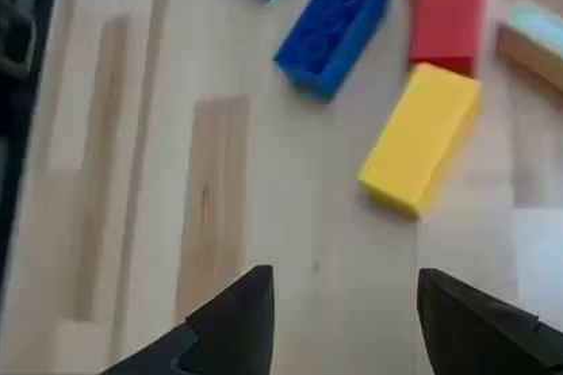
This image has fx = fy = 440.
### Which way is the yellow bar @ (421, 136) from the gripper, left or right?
Right for the yellow bar @ (421, 136).

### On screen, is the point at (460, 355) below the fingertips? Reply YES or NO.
YES.

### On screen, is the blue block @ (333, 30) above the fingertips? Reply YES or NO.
YES.

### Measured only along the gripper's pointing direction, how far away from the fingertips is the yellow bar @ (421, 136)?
About 3.6 inches, forward only.

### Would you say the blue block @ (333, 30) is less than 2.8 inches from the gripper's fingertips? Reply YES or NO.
NO

